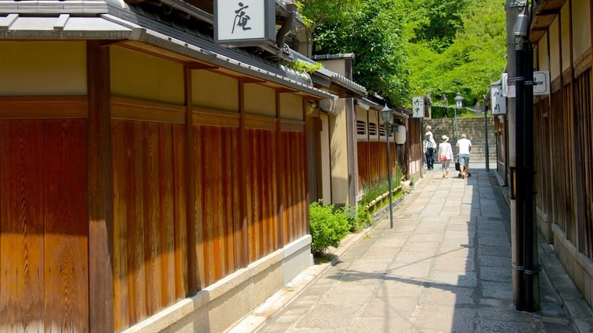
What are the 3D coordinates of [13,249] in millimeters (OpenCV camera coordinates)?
(-2441, 718, 5277)

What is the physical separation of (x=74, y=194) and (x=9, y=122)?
2.73 feet

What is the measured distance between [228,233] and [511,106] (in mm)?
4488

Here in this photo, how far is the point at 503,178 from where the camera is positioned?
28.3m

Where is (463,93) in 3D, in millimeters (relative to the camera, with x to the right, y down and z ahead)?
(13131, -5768, 50072)

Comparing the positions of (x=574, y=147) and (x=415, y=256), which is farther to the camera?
(x=415, y=256)

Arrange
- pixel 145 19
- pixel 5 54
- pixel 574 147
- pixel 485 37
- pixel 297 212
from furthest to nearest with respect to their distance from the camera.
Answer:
pixel 485 37 > pixel 297 212 > pixel 574 147 > pixel 145 19 > pixel 5 54

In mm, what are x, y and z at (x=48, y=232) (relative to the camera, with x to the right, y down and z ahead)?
(-2159, 575, 5342)

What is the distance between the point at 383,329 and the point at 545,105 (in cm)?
768

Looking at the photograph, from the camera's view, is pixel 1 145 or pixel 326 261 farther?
pixel 326 261

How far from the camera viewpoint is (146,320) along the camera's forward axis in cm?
612

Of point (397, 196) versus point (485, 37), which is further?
point (485, 37)

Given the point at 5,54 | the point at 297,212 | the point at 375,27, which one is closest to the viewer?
the point at 5,54

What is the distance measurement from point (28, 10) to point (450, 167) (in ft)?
131

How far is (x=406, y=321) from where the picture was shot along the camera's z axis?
28.1 feet

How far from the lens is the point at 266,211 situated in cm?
1001

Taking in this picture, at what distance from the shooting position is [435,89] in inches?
1510

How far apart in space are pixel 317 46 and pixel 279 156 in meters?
10.0

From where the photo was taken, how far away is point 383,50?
66.0 feet

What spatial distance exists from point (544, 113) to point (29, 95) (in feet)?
38.2

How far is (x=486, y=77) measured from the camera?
3763cm

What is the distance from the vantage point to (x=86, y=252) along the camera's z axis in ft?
17.7

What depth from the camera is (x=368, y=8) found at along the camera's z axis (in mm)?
19647
